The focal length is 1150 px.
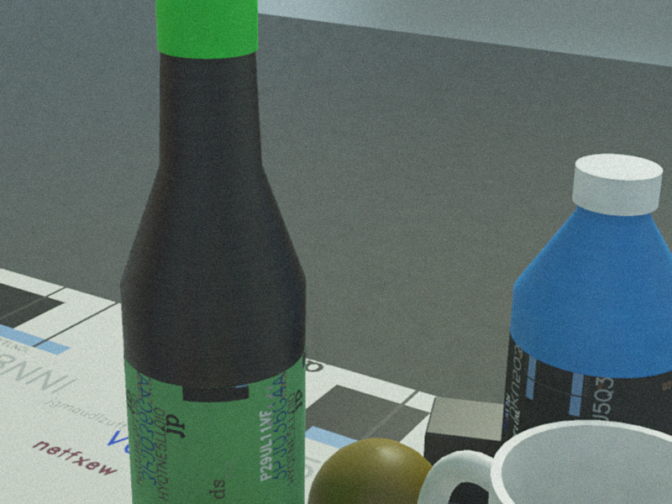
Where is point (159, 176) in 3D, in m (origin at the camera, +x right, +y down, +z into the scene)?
(-0.054, -0.023, 0.352)

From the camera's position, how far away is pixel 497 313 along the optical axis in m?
2.488

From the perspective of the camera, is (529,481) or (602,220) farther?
(602,220)

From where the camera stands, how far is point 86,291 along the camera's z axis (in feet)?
8.409

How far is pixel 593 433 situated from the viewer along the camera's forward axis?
362mm

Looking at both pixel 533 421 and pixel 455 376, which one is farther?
pixel 455 376

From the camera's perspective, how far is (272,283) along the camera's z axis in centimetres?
35.3

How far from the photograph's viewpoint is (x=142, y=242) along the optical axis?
0.355 metres

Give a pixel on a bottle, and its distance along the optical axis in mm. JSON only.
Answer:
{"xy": [595, 309], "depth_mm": 397}

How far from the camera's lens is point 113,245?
110.96 inches

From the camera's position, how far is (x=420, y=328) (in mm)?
2416

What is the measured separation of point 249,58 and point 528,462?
0.151 metres

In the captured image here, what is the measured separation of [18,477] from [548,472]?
0.843ft

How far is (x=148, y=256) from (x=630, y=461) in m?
0.164

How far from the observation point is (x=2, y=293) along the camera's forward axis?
69.6 cm

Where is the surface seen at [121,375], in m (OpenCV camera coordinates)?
(-0.112, 0.064, 0.602)

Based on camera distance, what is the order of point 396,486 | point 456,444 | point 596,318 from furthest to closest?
point 456,444 > point 396,486 > point 596,318
